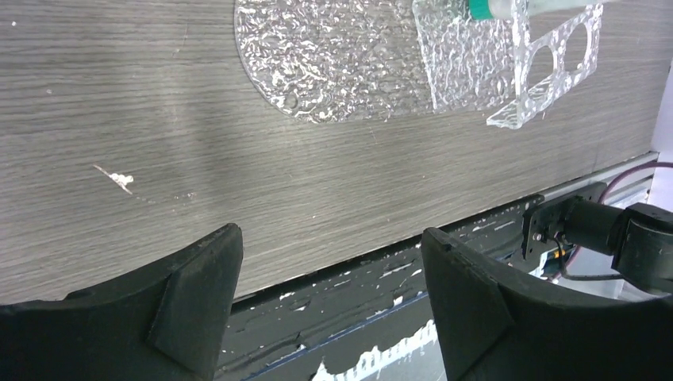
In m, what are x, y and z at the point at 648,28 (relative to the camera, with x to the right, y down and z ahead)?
(0.436, -0.229, 0.476)

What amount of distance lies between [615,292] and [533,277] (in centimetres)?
71.2

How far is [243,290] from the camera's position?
24.9cm

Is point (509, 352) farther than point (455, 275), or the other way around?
point (455, 275)

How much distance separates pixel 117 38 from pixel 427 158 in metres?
0.244

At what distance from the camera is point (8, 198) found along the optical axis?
0.168m

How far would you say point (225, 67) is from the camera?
20.5cm

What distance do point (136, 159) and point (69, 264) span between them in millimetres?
69

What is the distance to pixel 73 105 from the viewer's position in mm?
172

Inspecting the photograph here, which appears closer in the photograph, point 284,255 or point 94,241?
point 94,241

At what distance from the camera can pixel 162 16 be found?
7.18 inches

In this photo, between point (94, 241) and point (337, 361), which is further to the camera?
point (337, 361)

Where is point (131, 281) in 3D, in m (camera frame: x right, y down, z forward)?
(-0.051, 0.022, 0.085)

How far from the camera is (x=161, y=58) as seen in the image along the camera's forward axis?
0.187 metres

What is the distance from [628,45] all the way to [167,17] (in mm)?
571

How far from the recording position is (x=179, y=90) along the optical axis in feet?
0.642

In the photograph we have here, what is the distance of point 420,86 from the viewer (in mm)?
286

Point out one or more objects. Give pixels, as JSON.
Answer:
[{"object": "glittery clear tray", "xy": [333, 55]}, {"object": "clear holder", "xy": [548, 71]}]
